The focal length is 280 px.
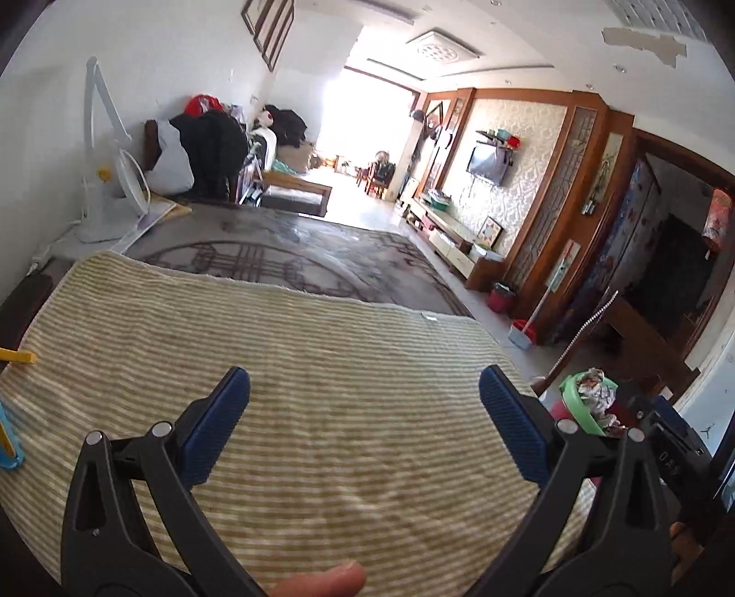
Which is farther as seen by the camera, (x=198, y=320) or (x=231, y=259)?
(x=231, y=259)

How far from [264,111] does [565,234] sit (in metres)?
3.460

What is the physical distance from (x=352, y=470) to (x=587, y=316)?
120.24 inches

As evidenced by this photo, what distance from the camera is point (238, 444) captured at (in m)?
0.210

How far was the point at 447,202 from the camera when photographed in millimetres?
3802

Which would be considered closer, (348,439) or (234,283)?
(348,439)

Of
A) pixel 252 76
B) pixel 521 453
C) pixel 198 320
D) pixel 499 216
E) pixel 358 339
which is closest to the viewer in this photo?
pixel 521 453

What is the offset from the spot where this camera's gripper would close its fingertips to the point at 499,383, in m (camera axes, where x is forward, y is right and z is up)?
(-0.039, 0.049, 0.000)

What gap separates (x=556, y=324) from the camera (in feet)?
7.014

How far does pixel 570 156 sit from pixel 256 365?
114.89 inches

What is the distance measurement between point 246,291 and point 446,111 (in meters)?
4.979

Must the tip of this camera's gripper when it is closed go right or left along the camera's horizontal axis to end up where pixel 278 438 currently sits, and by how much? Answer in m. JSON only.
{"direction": "left", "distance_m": 0.082}

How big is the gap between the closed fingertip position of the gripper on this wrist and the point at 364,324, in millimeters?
302

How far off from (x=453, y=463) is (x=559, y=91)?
3.470m

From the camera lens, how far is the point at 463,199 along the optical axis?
3554mm

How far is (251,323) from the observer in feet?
1.152

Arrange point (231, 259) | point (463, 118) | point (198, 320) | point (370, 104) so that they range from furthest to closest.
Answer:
point (370, 104) > point (463, 118) > point (231, 259) > point (198, 320)

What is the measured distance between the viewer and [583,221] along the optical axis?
1.855m

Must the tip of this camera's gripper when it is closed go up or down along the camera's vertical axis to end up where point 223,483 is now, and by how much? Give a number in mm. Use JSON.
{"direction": "down", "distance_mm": 129}

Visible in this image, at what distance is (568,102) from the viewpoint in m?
1.851

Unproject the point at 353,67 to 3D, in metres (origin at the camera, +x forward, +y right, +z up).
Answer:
(3.902, -0.214, 3.913)

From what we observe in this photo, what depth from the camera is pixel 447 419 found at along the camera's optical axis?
12.28 inches

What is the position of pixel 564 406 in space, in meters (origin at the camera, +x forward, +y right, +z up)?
(0.348, 0.326, -0.194)

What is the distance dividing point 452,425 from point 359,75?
5456 millimetres

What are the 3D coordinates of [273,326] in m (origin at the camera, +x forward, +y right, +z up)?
(0.361, -0.123, -0.051)

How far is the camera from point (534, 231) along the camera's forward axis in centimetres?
234.9

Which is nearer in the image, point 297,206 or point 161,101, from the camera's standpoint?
point 161,101
